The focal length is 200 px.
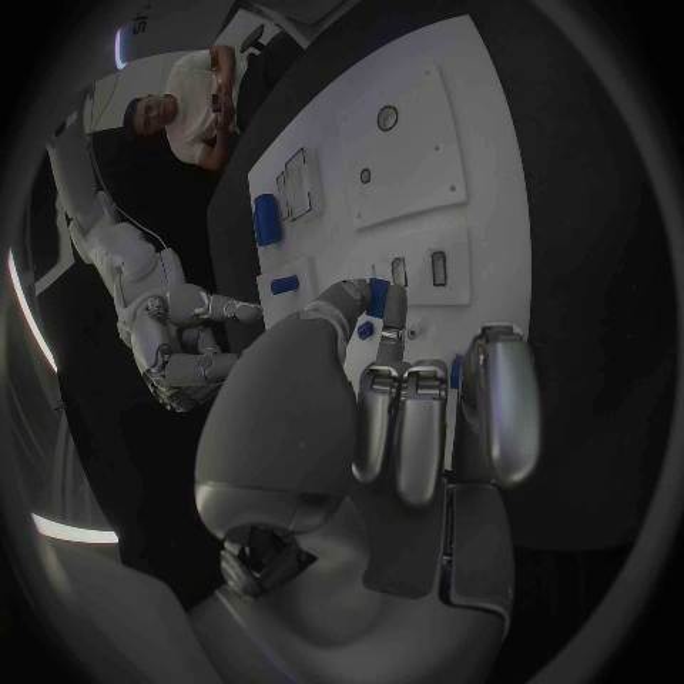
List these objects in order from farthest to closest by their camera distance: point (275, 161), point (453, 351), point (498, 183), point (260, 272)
1. point (260, 272)
2. point (275, 161)
3. point (453, 351)
4. point (498, 183)

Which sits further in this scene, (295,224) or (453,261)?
(295,224)

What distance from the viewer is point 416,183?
5.19 inches

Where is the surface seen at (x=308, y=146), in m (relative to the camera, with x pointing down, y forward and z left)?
(-0.195, 0.192, 0.044)

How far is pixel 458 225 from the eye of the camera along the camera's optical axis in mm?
127

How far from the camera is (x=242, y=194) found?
0.314 metres

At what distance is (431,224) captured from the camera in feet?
0.461

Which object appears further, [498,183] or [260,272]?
[260,272]

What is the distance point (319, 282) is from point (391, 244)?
10.2 centimetres

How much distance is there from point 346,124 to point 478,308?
0.187 metres

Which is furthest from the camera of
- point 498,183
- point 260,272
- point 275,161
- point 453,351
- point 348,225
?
point 260,272

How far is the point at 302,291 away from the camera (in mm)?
239

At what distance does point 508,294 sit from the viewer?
0.379ft

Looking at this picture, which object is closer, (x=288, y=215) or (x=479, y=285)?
(x=479, y=285)

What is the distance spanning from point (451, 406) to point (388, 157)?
19.0 cm

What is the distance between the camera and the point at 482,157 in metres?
0.099

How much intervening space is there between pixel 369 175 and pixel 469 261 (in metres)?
0.106

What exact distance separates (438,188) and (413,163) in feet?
0.090

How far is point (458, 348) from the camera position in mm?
151

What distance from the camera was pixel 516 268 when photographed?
0.107 m

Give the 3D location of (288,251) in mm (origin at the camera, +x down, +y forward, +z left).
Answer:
(-103, 257, 79)

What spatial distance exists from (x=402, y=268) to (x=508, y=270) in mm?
87

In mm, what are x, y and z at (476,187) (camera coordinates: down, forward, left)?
(-94, 109, -100)
